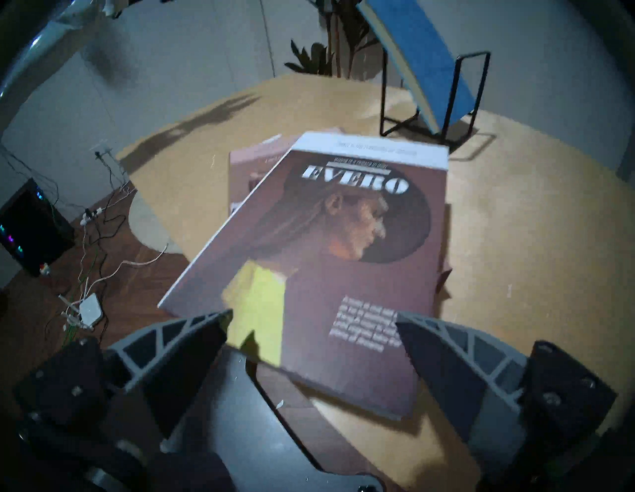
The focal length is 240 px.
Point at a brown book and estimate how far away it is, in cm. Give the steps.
Pixel: (329, 248)
Edges: (210, 240), (436, 286)
Apparent span = √((436 - 210)² + (286 - 240)²) = 231 px
True span ≈ 16.5 cm
Distance from the camera = focal length · true span / apparent span = 240 · 16.5 / 231 = 17.1 cm
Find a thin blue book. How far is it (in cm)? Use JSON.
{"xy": [422, 58], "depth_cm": 29.5}
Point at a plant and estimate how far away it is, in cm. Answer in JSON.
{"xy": [318, 64], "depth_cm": 128.0}
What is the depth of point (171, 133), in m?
0.54
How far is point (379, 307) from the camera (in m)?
0.14
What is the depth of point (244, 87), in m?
2.23
